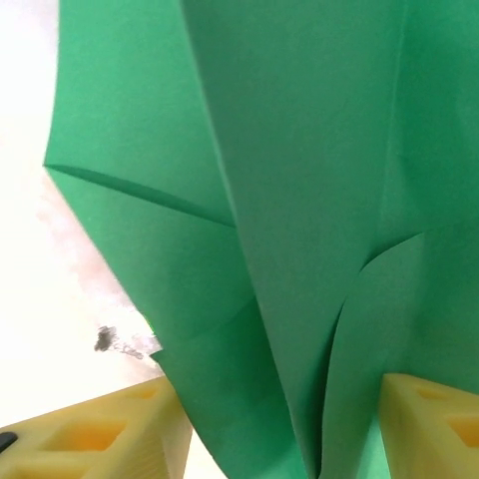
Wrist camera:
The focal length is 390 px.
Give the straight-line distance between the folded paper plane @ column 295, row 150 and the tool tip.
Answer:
6 cm.
